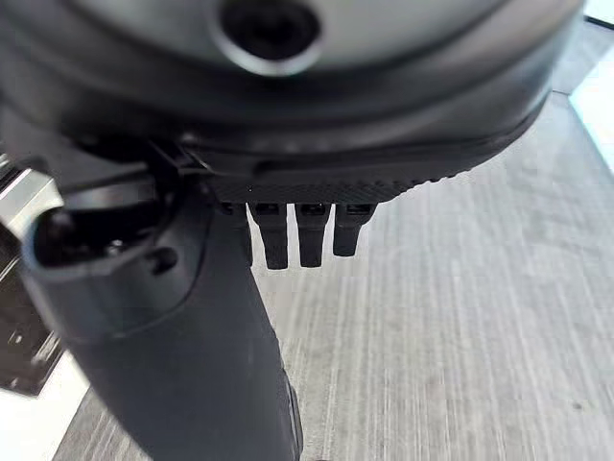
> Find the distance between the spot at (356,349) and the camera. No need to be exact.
~50 cm
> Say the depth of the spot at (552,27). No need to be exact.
~4 cm
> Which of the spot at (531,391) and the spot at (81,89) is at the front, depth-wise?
the spot at (81,89)
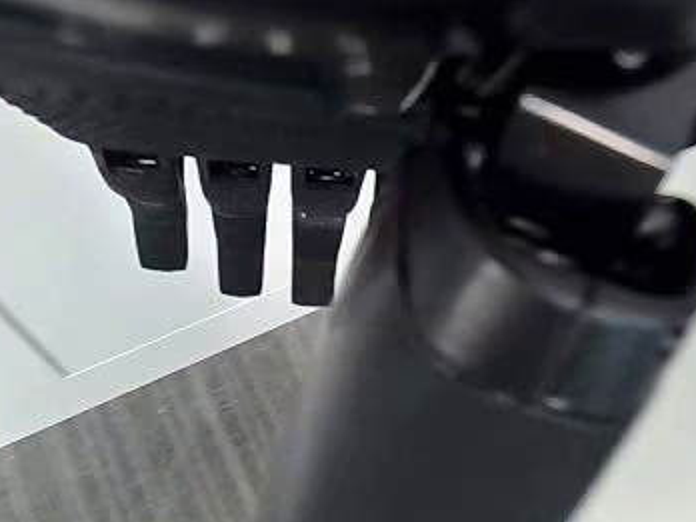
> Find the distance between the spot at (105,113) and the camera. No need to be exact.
~7 cm
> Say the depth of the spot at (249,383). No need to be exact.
~65 cm
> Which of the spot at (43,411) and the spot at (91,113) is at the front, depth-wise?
the spot at (91,113)
